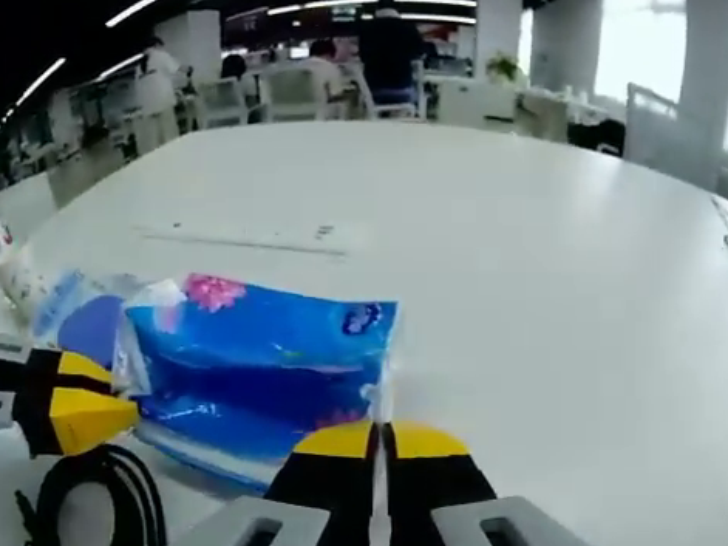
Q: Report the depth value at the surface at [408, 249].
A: As far as I can tell, the surface at [408, 249] is 299 millimetres from the camera.
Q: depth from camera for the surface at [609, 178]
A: The distance between the camera and the surface at [609, 178] comes out to 494 millimetres.
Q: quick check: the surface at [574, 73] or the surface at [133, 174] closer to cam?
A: Comparing the surface at [574, 73] and the surface at [133, 174], the smaller distance from the camera belongs to the surface at [133, 174].
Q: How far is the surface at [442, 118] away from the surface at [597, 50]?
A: Measured in 3D, the distance from the surface at [442, 118] to the surface at [597, 50] is 2482 millimetres.
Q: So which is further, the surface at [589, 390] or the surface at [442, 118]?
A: Between the surface at [589, 390] and the surface at [442, 118], the greater distance from the camera belongs to the surface at [442, 118].
